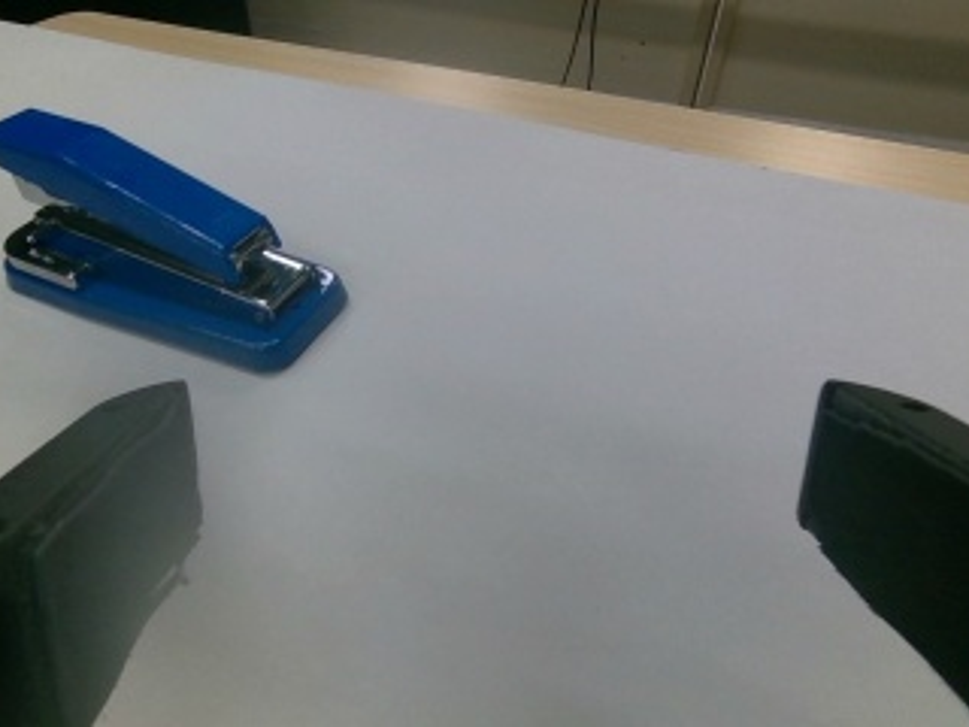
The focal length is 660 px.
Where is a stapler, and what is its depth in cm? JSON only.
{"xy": [143, 249], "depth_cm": 23.0}
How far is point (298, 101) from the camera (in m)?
0.372
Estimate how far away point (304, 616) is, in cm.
15.8
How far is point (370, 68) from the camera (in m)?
0.465
